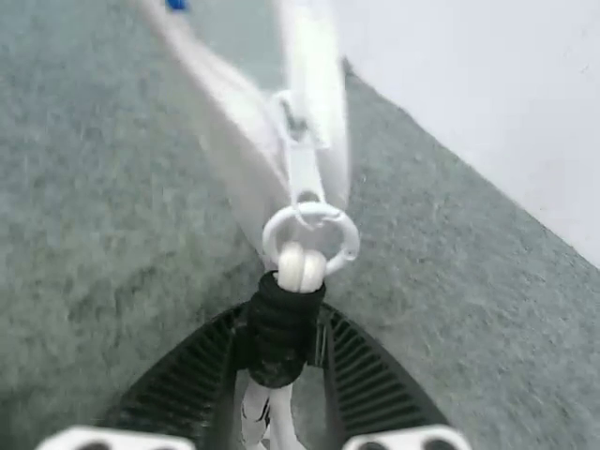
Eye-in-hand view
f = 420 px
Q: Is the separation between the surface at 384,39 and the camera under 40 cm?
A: nope
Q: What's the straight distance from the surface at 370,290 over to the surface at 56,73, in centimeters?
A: 29.4 cm
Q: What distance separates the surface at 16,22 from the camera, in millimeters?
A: 363 mm
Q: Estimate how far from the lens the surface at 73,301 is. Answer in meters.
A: 0.222 m
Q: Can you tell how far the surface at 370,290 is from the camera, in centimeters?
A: 27.8 cm
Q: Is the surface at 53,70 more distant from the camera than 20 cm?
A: yep
